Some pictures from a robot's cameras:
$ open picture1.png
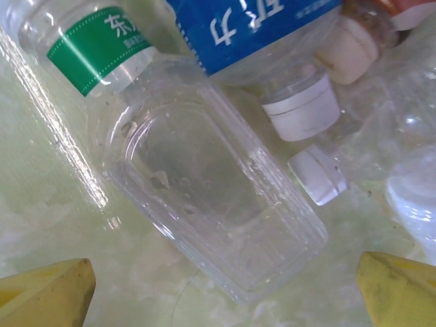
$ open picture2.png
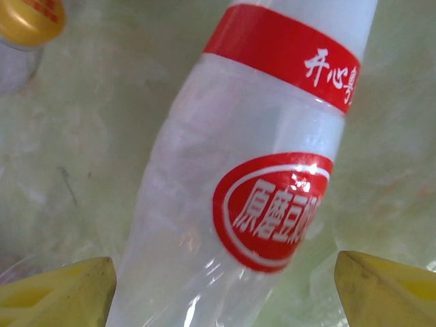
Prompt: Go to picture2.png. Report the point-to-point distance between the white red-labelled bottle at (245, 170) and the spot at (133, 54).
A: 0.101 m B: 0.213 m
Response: A

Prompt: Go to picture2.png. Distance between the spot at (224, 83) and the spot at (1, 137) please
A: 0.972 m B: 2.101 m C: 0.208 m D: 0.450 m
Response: C

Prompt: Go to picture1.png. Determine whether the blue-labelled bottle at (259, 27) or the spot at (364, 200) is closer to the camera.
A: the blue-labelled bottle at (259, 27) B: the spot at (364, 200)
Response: A

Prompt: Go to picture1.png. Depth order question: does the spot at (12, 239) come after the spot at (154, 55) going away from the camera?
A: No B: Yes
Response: B

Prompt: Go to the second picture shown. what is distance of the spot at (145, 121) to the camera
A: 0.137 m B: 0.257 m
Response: A

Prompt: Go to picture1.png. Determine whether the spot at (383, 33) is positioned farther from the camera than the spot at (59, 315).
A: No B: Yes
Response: B

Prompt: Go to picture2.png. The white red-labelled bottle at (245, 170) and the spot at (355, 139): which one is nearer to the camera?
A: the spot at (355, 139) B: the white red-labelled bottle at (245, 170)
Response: B

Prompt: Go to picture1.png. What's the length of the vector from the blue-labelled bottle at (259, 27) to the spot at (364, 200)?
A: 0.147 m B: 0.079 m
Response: A

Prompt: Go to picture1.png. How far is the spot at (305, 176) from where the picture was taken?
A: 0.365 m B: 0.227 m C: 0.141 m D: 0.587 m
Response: C

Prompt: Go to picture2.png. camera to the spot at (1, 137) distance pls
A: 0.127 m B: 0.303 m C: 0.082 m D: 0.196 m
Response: D

